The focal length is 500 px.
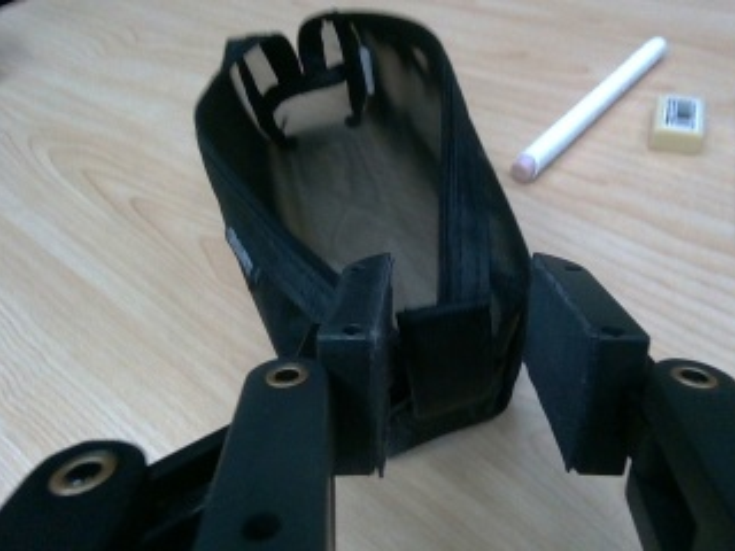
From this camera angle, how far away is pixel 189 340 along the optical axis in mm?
209

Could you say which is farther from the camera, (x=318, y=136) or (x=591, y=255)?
(x=318, y=136)

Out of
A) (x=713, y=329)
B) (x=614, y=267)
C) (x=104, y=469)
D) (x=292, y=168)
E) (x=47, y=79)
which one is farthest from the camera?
(x=47, y=79)

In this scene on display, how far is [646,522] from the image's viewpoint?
6.1cm

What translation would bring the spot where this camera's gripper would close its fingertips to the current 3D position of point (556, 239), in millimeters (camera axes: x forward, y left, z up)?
(99, -64, 22)

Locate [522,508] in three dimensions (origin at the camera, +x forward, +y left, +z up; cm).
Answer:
(14.6, -4.7, -7.0)

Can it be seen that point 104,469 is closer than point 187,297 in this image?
Yes

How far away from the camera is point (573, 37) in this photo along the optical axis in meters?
0.319

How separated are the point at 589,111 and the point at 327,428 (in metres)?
0.245

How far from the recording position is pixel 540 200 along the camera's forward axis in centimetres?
22.8

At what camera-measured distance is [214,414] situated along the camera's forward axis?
0.186 m

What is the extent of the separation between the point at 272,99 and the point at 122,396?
0.514ft

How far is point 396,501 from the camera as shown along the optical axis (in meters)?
0.154

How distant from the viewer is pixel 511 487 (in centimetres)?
15.0

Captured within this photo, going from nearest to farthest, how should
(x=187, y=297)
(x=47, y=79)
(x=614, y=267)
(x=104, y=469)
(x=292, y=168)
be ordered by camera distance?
(x=104, y=469) → (x=614, y=267) → (x=187, y=297) → (x=292, y=168) → (x=47, y=79)

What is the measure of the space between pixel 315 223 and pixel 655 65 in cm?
22.7

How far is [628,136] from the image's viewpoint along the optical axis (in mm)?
247

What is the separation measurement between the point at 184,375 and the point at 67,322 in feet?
0.223

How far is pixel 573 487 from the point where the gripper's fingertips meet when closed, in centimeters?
8.1

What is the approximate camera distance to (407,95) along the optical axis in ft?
0.807

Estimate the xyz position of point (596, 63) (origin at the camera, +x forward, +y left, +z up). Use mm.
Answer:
(295, -141, 131)

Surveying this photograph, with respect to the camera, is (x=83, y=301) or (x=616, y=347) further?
(x=83, y=301)

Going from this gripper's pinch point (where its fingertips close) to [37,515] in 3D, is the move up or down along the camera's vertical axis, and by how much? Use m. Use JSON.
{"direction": "down", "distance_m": 0.017}

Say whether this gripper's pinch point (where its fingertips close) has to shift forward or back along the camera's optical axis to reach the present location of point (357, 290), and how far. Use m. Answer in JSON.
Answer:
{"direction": "back", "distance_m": 0.022}

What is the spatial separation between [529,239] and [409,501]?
11.9 centimetres

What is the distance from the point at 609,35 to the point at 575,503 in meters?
0.299

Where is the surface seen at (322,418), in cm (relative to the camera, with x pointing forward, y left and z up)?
(6.3, 0.5, -1.8)
